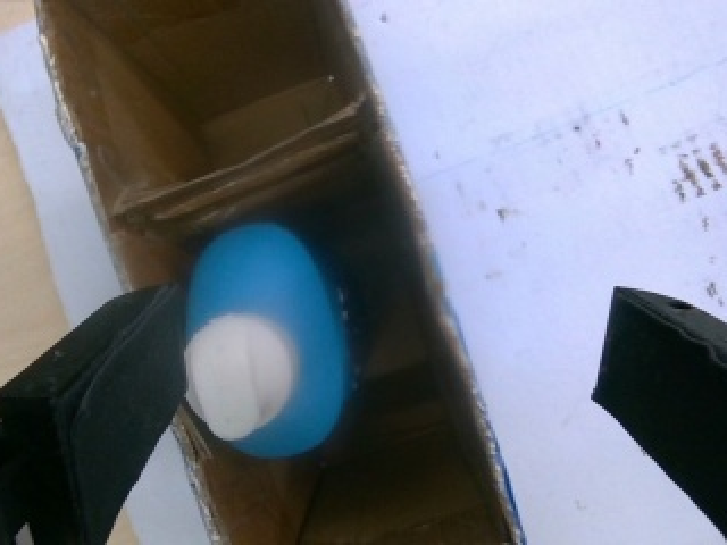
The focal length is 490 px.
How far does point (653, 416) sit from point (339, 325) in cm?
10.7

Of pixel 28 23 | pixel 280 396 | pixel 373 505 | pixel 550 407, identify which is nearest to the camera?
pixel 280 396

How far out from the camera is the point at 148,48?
23.3cm

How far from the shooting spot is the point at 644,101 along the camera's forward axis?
333mm

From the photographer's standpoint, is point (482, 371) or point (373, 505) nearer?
point (373, 505)

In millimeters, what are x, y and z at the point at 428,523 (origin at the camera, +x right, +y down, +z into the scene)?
(26, 103, 202)

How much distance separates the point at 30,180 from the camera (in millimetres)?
346

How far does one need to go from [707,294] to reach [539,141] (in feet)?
0.482

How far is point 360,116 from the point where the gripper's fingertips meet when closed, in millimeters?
83

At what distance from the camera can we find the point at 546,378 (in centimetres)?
32.7

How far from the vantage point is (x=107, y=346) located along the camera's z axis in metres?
0.069

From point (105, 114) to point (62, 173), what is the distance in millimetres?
191

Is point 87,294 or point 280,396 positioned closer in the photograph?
point 280,396

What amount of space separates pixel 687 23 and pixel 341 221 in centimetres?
26.4

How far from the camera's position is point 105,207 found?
16.7 centimetres

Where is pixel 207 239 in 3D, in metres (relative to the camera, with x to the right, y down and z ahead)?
(-0.079, -0.017, 0.245)

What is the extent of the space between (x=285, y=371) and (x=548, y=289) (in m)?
0.238

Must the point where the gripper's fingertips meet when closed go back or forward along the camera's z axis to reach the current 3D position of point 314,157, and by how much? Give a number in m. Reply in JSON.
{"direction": "forward", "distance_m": 0.084}

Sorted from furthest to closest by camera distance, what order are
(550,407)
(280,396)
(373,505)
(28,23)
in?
1. (28,23)
2. (550,407)
3. (373,505)
4. (280,396)

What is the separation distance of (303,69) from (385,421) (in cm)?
23.4

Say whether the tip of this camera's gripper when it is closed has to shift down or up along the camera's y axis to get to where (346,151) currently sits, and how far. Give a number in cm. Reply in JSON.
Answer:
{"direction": "up", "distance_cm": 5.8}

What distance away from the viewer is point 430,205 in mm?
332

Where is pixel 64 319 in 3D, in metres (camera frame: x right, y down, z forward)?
(-0.218, 0.034, 0.348)

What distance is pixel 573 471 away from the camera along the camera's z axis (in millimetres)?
325

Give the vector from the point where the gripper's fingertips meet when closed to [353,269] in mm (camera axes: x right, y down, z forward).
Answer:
(-12, -10, 213)

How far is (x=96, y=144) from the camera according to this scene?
0.175 meters
